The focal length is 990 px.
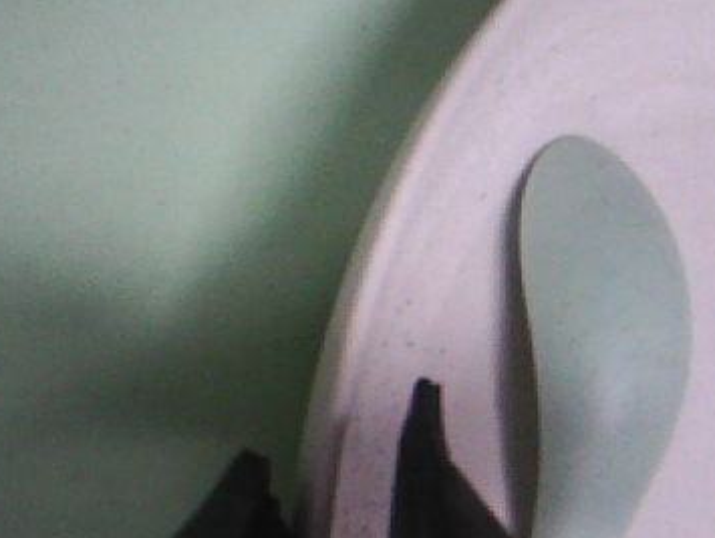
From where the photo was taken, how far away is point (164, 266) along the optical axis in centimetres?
13.9

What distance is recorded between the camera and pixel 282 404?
0.149 m

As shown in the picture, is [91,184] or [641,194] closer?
[91,184]

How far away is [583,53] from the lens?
16.9cm

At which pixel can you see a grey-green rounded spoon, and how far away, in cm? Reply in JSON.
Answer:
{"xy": [603, 351], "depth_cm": 16.3}

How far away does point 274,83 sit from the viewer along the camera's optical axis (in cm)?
14.9

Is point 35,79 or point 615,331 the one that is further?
point 615,331

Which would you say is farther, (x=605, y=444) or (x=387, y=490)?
(x=605, y=444)

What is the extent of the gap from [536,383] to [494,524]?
0.225ft

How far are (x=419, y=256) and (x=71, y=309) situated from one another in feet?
0.170

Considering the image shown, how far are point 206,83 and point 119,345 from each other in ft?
0.129

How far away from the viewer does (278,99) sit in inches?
5.88

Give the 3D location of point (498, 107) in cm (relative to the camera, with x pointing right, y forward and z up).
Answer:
(2.2, 15.8, 2.6)

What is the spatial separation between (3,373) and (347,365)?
0.044 m

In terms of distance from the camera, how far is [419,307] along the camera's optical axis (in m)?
0.152

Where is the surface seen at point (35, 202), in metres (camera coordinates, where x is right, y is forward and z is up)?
(-0.042, 0.129, 0.009)

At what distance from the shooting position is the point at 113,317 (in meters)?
0.135

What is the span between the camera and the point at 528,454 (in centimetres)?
16.6
